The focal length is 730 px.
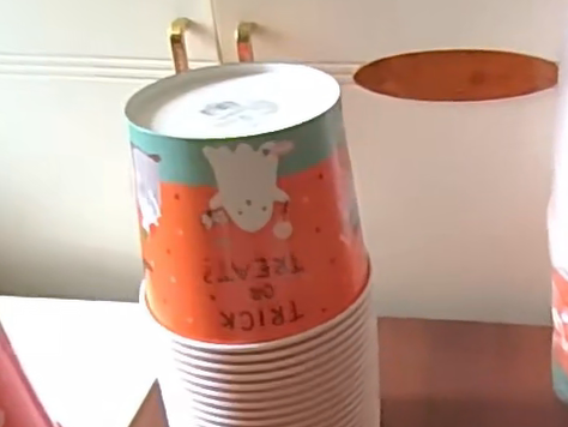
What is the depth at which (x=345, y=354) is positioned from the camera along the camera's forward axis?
20.05 inches

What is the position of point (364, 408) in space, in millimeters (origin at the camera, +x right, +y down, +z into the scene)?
(63, 151, 555)

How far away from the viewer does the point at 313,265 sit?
0.456 m

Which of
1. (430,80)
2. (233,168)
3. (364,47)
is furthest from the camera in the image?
(364,47)

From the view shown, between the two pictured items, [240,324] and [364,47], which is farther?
[364,47]

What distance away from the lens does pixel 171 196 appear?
0.438 meters

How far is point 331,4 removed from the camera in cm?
102.2

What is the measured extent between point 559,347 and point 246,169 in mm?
385

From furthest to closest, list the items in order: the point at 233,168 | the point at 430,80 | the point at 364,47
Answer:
the point at 364,47 > the point at 430,80 > the point at 233,168

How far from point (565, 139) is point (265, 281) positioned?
0.277 m

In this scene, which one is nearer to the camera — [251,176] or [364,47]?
[251,176]

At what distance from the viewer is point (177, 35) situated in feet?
2.441

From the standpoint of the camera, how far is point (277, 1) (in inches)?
39.51

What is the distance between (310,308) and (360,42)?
2.185 feet

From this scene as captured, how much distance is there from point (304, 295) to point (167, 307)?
3.54 inches

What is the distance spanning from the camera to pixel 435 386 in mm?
679

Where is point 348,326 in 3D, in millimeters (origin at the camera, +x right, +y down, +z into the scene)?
(45, 79, 503)

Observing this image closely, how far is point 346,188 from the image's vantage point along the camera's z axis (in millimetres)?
474

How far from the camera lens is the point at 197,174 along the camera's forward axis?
1.424 ft

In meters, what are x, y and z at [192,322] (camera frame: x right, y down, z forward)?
(-0.057, 0.069, 0.472)

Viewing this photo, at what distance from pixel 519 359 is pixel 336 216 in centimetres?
34.0

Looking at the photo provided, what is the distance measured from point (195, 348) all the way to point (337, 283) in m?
0.100

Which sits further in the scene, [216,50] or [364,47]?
[364,47]
